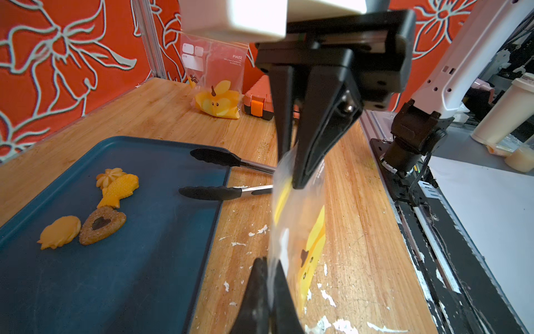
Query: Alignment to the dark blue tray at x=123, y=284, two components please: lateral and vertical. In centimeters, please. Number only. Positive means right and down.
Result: (-17.5, +13.5)
